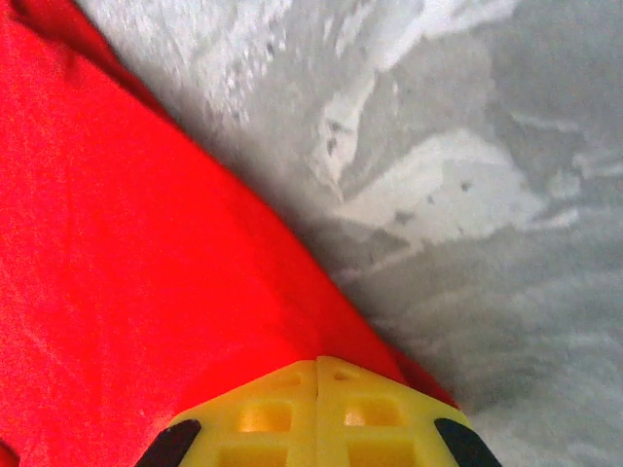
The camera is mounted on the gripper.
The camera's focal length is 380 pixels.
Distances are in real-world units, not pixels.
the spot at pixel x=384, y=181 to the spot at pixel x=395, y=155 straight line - 0.6 centimetres
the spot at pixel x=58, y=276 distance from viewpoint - 14.4 centimetres
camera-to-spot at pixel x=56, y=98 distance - 10.5 centimetres
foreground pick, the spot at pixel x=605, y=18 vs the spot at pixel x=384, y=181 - The spot at pixel x=605, y=18
